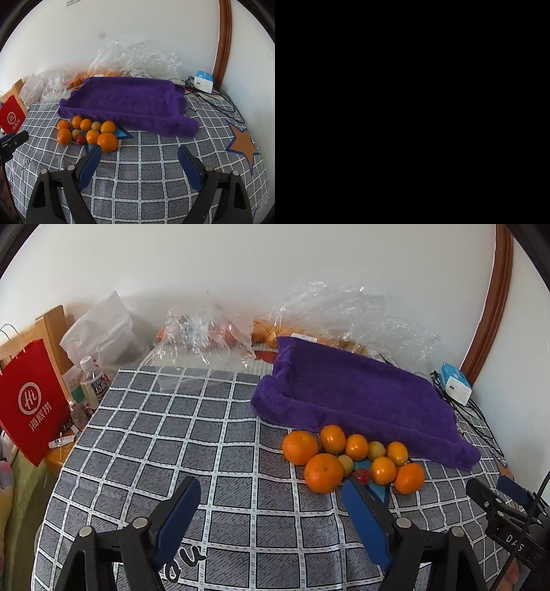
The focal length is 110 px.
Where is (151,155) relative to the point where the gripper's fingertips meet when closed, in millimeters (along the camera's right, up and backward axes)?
(23, -38, -70)

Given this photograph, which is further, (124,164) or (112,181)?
(124,164)

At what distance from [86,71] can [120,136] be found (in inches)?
15.66

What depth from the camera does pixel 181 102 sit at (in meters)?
0.279

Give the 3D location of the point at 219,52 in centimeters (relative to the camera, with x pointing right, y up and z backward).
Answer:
(44.5, 36.0, -37.4)

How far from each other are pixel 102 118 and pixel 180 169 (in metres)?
0.205

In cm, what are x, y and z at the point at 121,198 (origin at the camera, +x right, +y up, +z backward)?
(-3.0, -13.2, -13.5)

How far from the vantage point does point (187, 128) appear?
21.2 cm

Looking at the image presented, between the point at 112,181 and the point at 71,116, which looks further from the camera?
the point at 71,116

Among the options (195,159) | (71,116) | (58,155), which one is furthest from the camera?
(71,116)

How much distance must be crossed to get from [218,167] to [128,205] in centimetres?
18.7

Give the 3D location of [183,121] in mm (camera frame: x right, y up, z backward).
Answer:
(95, -9, -214)

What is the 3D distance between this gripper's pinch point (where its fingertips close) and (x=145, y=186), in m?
0.086

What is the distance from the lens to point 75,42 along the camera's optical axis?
380 mm

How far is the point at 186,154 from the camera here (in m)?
0.088

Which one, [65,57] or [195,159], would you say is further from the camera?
[65,57]

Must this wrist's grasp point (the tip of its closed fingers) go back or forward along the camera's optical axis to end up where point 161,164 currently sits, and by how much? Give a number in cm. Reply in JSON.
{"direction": "forward", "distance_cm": 5.6}

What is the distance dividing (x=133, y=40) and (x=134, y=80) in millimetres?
227

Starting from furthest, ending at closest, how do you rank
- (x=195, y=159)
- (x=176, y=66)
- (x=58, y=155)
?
1. (x=176, y=66)
2. (x=58, y=155)
3. (x=195, y=159)

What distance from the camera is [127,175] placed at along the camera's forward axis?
170 millimetres

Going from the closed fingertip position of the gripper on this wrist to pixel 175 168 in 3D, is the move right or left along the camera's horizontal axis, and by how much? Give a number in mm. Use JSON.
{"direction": "right", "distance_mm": 68}

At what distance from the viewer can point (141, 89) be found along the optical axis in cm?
37.6

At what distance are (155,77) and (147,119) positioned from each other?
9.60 inches

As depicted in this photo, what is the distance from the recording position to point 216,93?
1.341 ft

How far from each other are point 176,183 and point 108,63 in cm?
50.7

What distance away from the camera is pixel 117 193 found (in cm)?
14.0

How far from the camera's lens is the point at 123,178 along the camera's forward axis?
0.540 ft
